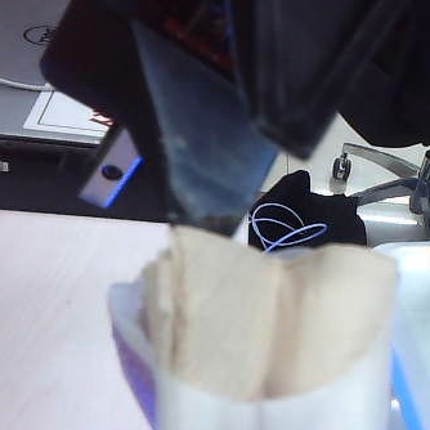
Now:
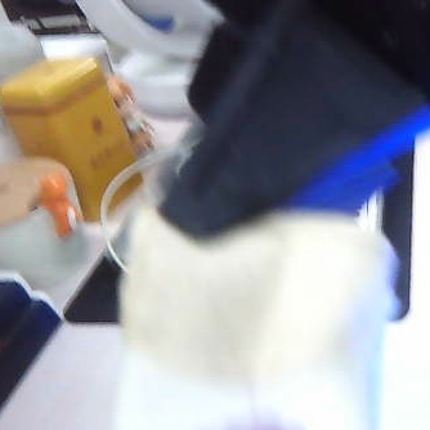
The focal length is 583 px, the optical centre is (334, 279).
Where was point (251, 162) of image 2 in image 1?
moved
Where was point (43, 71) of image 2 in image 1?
out of view
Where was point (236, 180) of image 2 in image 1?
moved
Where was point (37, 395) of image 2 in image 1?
out of view
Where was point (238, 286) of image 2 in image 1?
moved
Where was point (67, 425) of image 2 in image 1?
out of view
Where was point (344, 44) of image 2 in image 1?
moved
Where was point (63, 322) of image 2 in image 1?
out of view
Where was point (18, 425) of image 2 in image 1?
out of view
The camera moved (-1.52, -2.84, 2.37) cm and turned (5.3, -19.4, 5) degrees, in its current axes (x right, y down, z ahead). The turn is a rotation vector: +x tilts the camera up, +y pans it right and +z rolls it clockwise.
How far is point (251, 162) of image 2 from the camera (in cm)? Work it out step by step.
In image 1: it moved, so can't triangulate
Depth by eye ~ 10.1 cm
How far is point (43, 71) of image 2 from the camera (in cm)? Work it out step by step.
In image 1: out of view, so can't triangulate
Depth by eye ~ 51.3 cm
